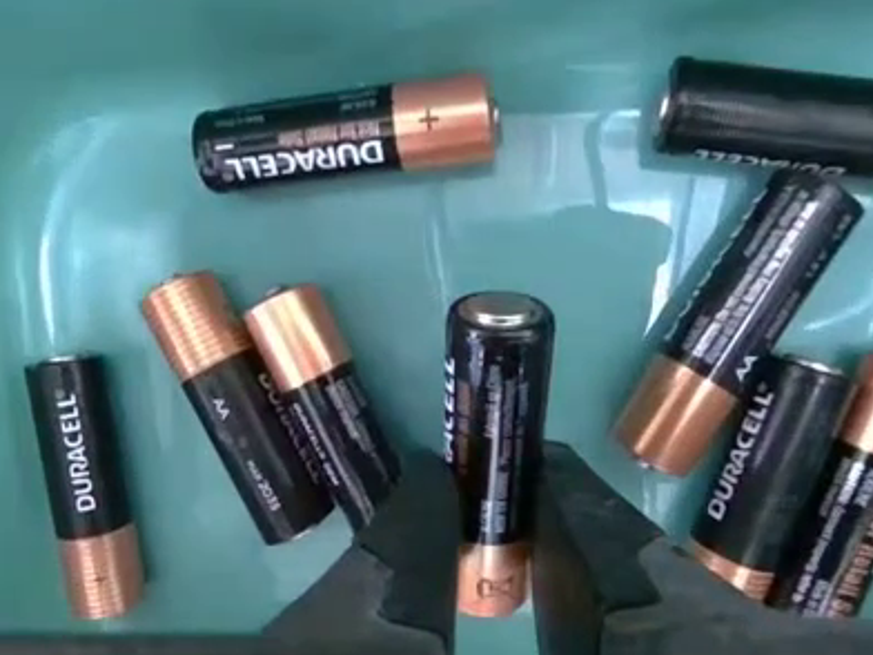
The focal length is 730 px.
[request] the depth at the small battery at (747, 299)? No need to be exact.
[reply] ~11 centimetres
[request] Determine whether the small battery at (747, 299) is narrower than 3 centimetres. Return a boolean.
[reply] true
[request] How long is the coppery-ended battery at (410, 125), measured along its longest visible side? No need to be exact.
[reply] ~5 centimetres
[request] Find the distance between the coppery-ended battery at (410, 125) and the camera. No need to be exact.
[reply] ~11 centimetres
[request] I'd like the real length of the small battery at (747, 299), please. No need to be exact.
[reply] ~5 centimetres
